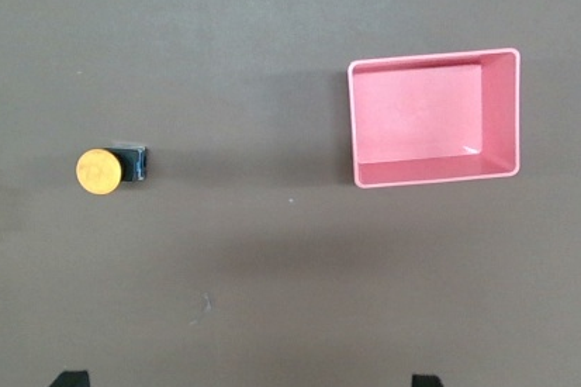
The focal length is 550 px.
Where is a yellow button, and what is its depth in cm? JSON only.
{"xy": [99, 170], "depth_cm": 45.9}
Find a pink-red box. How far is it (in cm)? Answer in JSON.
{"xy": [433, 117], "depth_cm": 53.1}
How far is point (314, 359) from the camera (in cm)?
58.7
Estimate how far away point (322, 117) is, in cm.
53.1
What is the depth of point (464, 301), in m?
0.575
